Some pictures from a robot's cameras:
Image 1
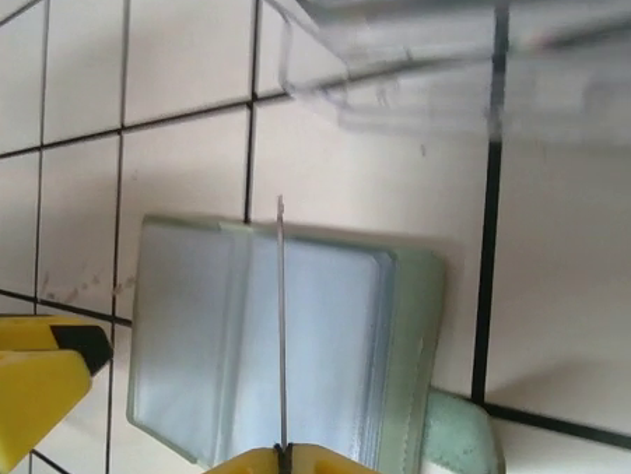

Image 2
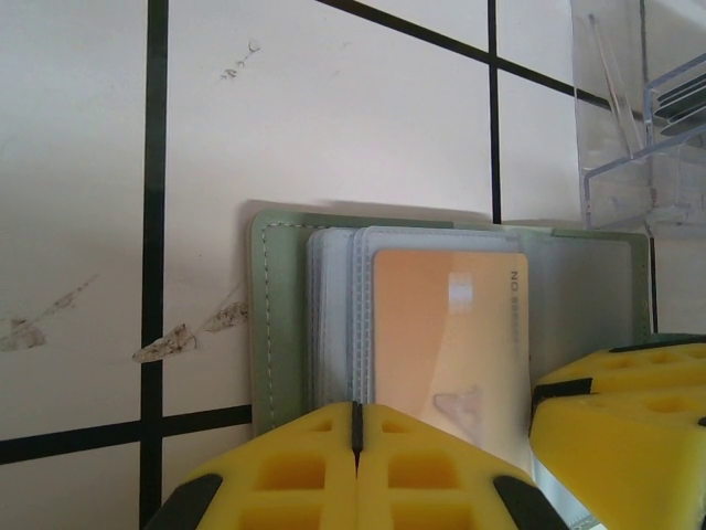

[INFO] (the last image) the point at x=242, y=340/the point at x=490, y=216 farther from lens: the point at x=490, y=216
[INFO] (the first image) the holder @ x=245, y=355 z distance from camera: 8 inches
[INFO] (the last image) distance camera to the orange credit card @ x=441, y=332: 4 inches
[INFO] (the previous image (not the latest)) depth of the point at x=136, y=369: 10 inches
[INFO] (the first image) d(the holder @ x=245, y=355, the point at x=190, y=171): 4 inches
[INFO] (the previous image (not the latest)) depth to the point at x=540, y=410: 6 inches
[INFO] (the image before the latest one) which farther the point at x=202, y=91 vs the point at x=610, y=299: the point at x=202, y=91
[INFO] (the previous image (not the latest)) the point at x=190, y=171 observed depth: 10 inches
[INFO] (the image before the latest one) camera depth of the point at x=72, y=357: 7 inches
